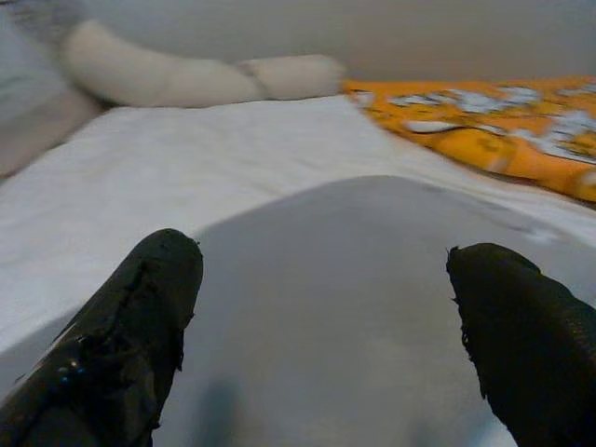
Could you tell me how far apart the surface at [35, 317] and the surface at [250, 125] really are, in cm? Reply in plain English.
As the crow flies, the surface at [35, 317] to the surface at [250, 125] is 59.2 cm.
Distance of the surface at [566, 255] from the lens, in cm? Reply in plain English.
In camera coordinates, the surface at [566, 255] has a depth of 26.9 cm.
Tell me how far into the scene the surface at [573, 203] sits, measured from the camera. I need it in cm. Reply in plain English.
The distance between the lens and the surface at [573, 203] is 55.8 cm.
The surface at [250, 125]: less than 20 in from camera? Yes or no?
No.
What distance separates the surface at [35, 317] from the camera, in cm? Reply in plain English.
From the lens, the surface at [35, 317] is about 36.9 cm away.
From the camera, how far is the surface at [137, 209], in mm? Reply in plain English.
The z-distance from the camera to the surface at [137, 209] is 543 mm.
